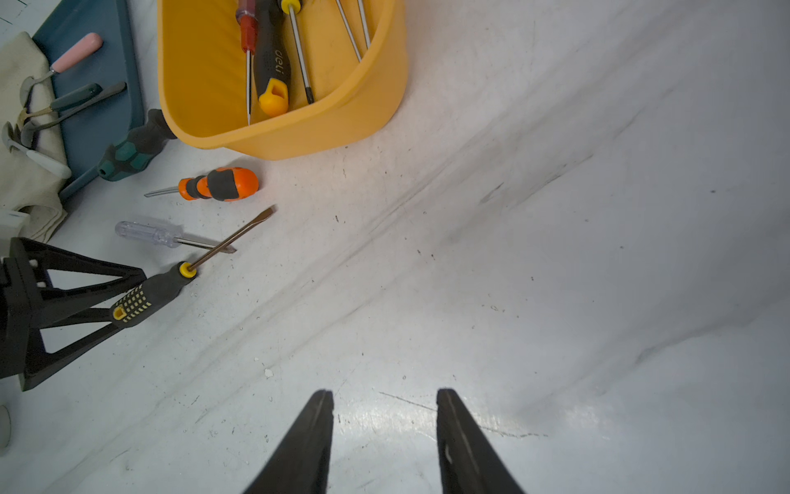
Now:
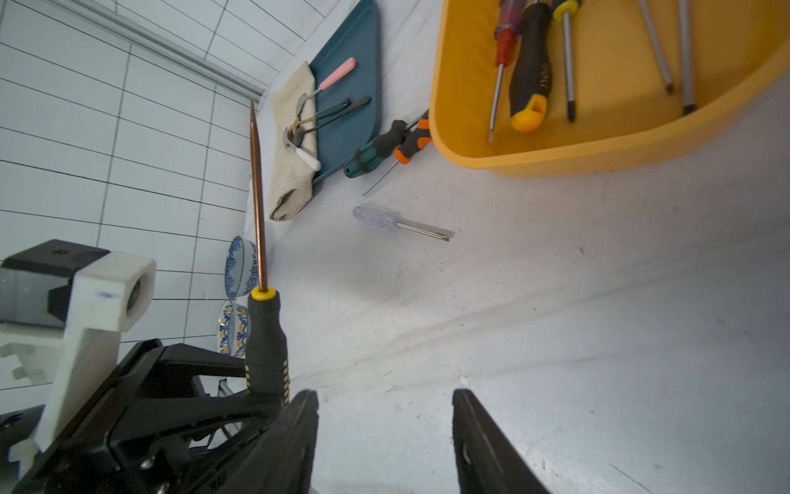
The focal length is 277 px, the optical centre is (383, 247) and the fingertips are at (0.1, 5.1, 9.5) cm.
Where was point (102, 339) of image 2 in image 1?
out of view
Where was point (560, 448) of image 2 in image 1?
[347, 397]
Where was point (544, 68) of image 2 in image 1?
[277, 55]
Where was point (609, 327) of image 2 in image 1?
[364, 278]
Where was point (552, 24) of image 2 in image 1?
[285, 19]
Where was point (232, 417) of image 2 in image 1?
out of view
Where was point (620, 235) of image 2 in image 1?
[359, 199]
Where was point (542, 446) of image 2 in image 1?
[335, 403]
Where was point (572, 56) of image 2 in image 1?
[303, 48]
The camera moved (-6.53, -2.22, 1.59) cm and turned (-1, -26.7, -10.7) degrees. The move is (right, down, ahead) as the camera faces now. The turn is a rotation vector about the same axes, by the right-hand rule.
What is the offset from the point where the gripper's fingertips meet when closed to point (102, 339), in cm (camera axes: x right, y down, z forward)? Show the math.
Same point in image 1: out of view, so can't triangulate
Depth by eye ≈ 13.4 cm
Right of the camera ≈ -13.7 cm
Down from the camera ≈ 4.2 cm
From the fingertips = (right, down, depth) − fingertips = (-13.7, 4.2, 13.4) − (0.1, 5.1, 9.5) = (-13.8, -0.9, 3.9) cm
If I closed now, would that point be between the fingertips? no
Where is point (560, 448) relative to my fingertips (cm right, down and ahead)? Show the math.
Same point in image 1: (347, 397)
Lens distortion: small
Without the rotation = (347, 397) rotated by (1, 26.7, 10.7) degrees = (450, 397)
Parallax in x = 450 − 560 = -110 px
Pixels from centre = 450 − 383 = 67 px
Depth = (focal length × move right − pixels from centre × move ahead) ÷ parallax = (277 × (-6.53) − 67 × 1.59) ÷ (-110) = (-1808.81 − 106.53) ÷ (-110) = -1915.34 ÷ (-110) = 17.4 cm
Right of the camera ≈ 11.2 cm
Down from the camera ≈ 11.8 cm
From the fingertips = (right, down, depth) − fingertips = (11.2, 11.8, 17.4) − (0.1, 5.1, 9.5) = (11.1, 6.7, 7.9) cm
If I closed now, would that point be between the fingertips? no
